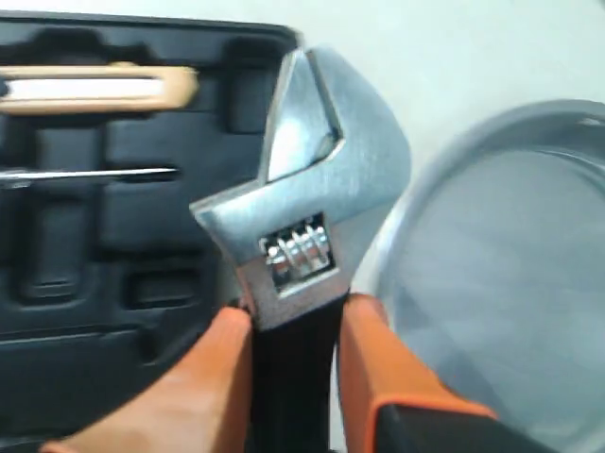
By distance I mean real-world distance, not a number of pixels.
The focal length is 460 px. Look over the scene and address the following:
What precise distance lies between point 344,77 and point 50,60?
0.591 feet

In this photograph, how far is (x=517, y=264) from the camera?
0.29 metres

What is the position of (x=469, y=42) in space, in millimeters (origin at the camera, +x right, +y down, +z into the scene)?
(108, -106, 303)

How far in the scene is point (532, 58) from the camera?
309 mm

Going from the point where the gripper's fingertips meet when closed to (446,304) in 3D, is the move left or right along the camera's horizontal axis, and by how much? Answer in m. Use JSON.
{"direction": "right", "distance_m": 0.087}

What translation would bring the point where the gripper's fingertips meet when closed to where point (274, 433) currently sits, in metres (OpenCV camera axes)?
(-0.006, 0.027, 0.001)

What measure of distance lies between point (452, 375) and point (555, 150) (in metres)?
0.15

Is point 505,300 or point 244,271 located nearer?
point 244,271

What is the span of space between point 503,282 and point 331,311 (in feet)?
0.68

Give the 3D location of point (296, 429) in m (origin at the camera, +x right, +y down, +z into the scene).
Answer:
(-0.001, 0.058, 0.122)

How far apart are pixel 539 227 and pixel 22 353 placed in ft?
0.94

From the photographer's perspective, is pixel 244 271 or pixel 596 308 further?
pixel 596 308

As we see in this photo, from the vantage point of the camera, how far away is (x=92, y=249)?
0.716 feet

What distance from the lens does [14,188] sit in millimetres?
213

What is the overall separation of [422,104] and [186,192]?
6.17 inches

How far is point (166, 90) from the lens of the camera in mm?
232

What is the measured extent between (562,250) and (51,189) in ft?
0.96

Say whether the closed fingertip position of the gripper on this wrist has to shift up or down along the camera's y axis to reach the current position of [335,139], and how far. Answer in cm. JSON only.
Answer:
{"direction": "up", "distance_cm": 4.8}

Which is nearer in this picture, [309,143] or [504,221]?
[309,143]

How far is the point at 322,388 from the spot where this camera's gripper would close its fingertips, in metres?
0.02

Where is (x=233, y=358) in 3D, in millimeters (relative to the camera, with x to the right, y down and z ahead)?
(-12, 28, 86)

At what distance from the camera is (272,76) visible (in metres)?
0.25

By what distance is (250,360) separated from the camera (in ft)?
0.34

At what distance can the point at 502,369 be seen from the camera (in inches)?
10.96

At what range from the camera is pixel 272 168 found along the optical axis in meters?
0.11
